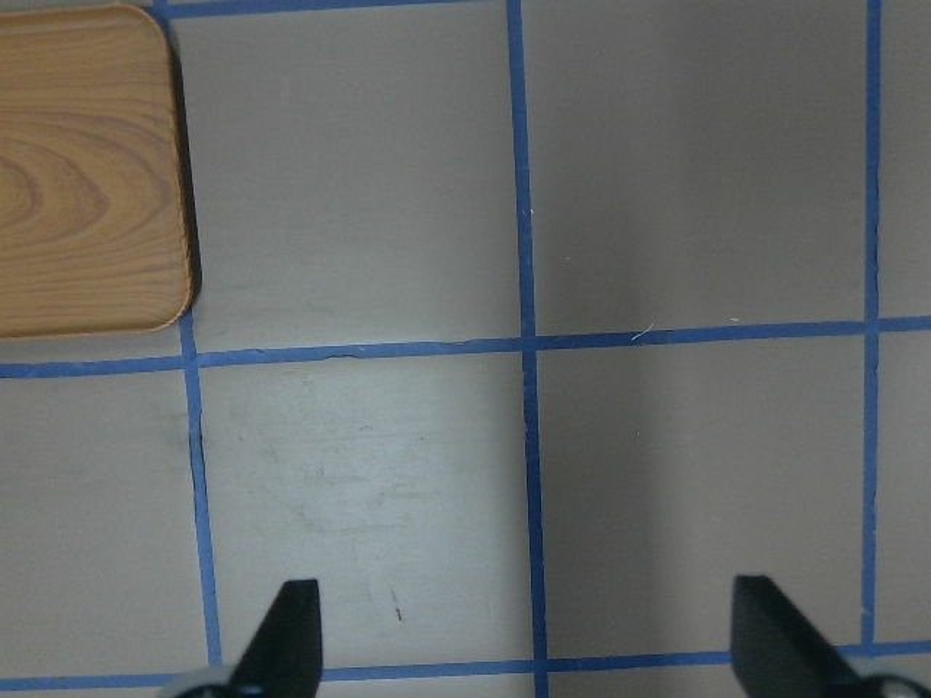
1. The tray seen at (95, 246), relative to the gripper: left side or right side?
left
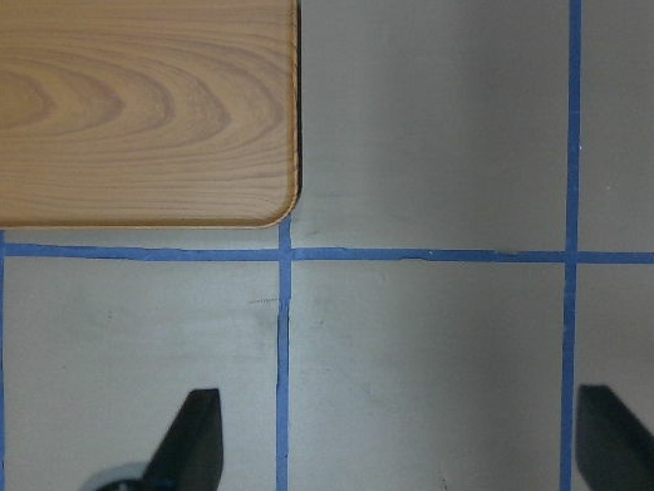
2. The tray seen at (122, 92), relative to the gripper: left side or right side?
left
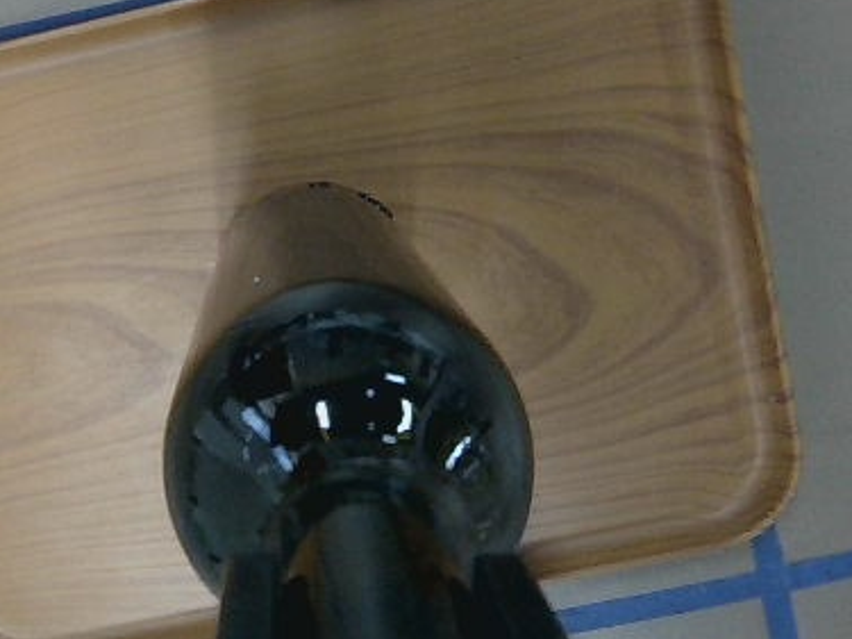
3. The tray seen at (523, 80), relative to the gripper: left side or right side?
right
